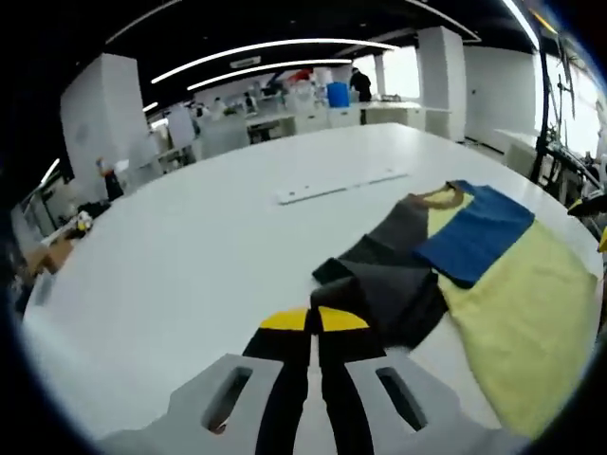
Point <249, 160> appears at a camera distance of 63.3 centimetres.
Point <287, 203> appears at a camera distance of 36.5 centimetres.
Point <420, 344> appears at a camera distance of 13.6 centimetres.
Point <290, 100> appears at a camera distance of 199.1 centimetres.
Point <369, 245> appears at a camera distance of 24.4 centimetres.
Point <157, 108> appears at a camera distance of 379.3 centimetres.
